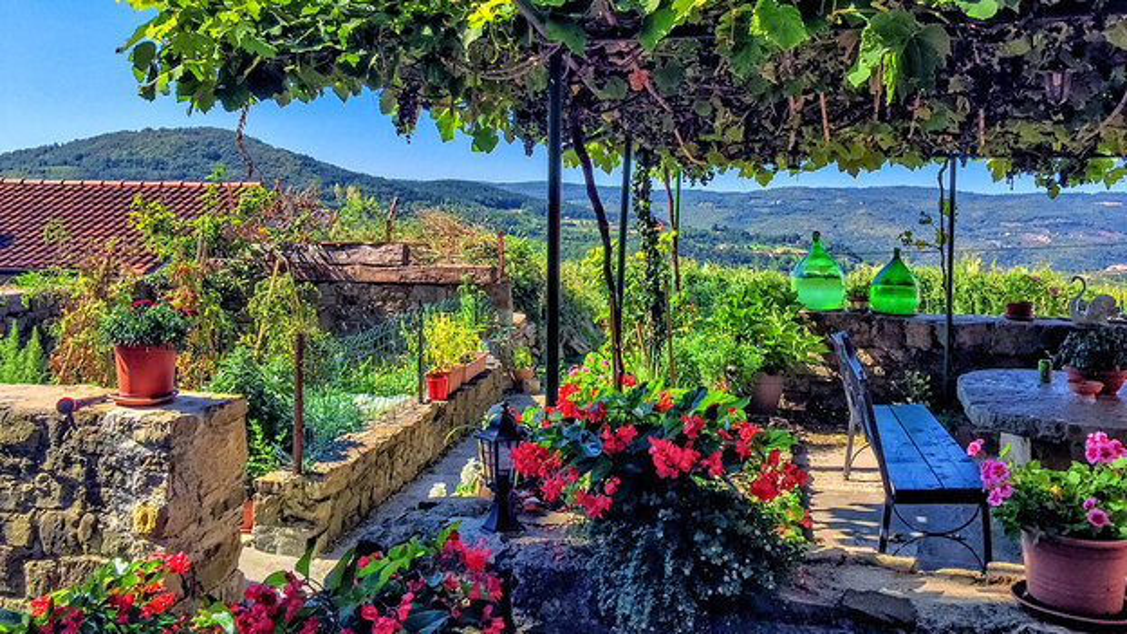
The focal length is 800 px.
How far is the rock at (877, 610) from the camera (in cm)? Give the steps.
Endpoints: (837, 600), (918, 617)
Physical size ≈ 18.1 cm
Size in pixels = √((918 - 837)² + (617 - 600)²) = 83 px
Distance from the camera = focal length · physical size / size in pixels = 800 · 18.1 / 83 = 174.5 cm
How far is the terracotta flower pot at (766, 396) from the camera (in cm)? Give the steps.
Endpoints: (763, 372), (763, 415)
Physical size ≈ 28.6 cm
Size in pixels = 415 - 372 = 43 px
Distance from the camera = focal length · physical size / size in pixels = 800 · 28.6 / 43 = 532.1 cm
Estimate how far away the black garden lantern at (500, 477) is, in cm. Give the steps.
Endpoints: (497, 404), (507, 531)
Physical size ≈ 33.4 cm
Size in pixels = √((507 - 497)² + (531 - 404)²) = 127 px
Distance from the camera = focal length · physical size / size in pixels = 800 · 33.4 / 127 = 210.4 cm
